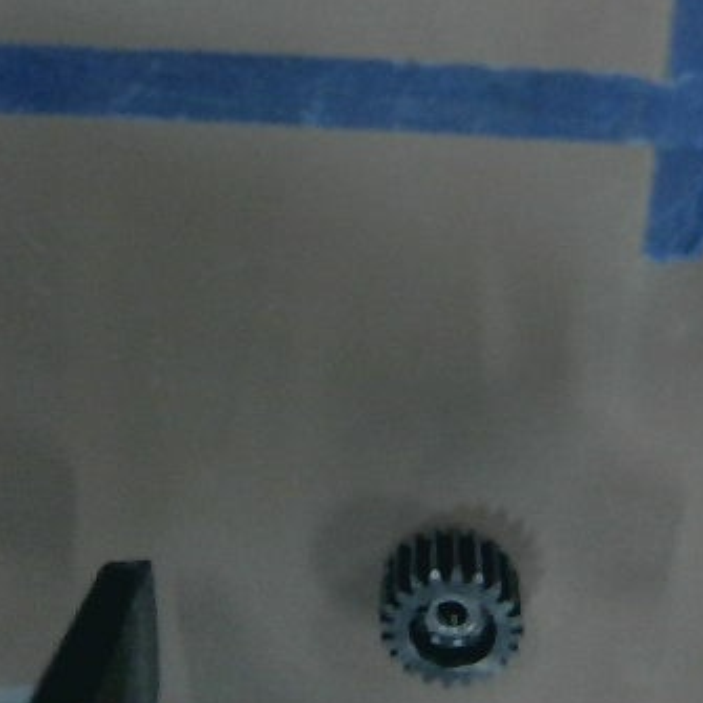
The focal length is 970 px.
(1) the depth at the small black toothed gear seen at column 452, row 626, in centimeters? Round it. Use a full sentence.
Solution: Relative to the camera, the small black toothed gear seen at column 452, row 626 sits at a depth of 15 cm.
